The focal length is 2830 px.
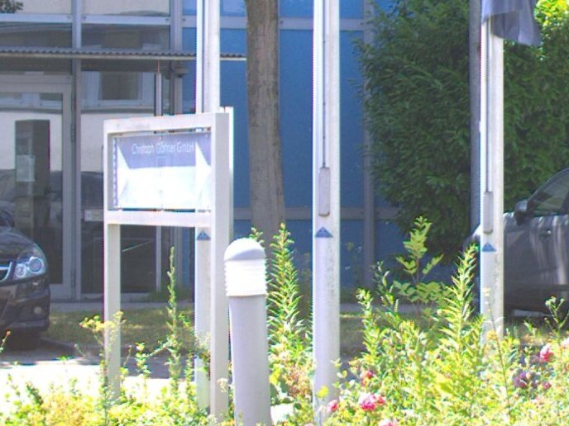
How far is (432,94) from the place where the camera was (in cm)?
3098

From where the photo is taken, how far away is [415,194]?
31.0 m

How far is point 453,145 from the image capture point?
30.4 metres

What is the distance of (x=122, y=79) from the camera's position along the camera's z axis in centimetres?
3605

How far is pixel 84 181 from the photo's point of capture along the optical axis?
37.4 m

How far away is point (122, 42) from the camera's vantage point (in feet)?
118

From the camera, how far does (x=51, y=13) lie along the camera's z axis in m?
32.5

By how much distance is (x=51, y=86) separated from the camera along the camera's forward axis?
32.5 meters

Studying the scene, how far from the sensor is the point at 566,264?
2558cm
